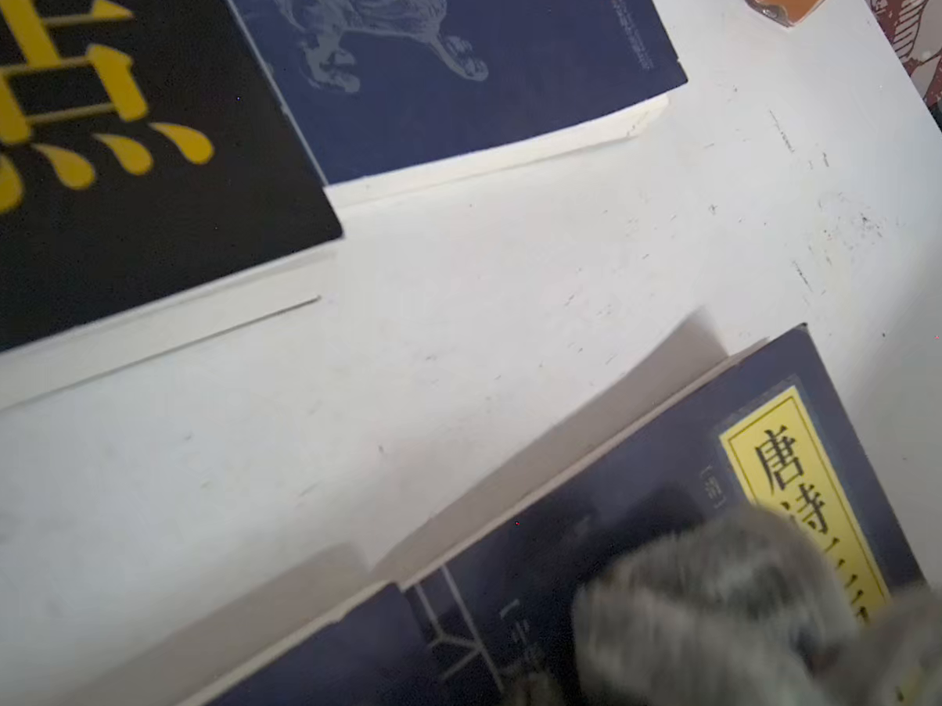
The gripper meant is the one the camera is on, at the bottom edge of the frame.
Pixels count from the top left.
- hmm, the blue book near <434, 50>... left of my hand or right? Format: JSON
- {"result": "left"}
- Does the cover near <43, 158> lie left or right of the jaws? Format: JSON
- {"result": "left"}
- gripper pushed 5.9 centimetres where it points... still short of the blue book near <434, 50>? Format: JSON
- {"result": true}
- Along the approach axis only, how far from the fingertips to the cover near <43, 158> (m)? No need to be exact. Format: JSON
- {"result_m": 0.02}
